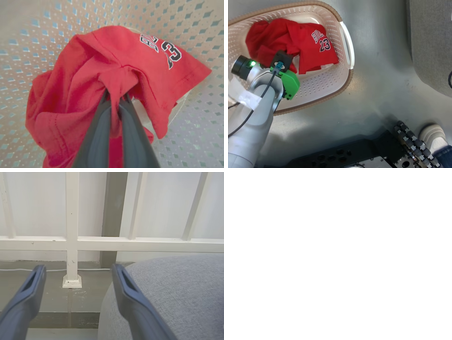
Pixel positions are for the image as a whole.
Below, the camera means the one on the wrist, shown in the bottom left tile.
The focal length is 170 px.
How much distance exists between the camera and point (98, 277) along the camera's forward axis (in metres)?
0.687

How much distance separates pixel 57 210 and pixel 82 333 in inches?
20.65

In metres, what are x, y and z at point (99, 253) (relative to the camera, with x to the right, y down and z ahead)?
(-0.066, -0.014, 0.852)

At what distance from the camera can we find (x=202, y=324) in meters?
0.178

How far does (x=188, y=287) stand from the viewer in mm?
224

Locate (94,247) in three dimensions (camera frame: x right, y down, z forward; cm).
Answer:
(-5.8, -2.8, 56.0)

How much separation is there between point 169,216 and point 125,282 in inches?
32.11

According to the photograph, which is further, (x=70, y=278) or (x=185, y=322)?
(x=70, y=278)

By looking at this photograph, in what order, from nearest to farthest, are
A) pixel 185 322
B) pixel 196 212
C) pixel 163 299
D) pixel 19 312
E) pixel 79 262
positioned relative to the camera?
pixel 19 312 < pixel 185 322 < pixel 163 299 < pixel 196 212 < pixel 79 262

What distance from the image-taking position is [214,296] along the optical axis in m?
0.209

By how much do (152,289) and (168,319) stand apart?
48 mm

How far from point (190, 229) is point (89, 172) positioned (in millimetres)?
444

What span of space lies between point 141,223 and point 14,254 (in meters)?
0.648

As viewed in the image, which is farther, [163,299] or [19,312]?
[163,299]

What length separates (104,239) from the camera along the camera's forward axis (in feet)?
1.889

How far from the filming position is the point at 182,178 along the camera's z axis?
0.777 metres

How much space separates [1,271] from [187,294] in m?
0.696

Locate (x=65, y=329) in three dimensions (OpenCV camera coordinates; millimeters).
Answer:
(-148, 241, 516)

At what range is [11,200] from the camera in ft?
2.149

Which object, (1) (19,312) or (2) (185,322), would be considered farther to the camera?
(2) (185,322)

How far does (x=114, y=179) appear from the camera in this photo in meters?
0.661

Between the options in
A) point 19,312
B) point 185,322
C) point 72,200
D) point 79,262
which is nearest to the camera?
point 19,312

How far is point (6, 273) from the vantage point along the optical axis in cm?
61.6
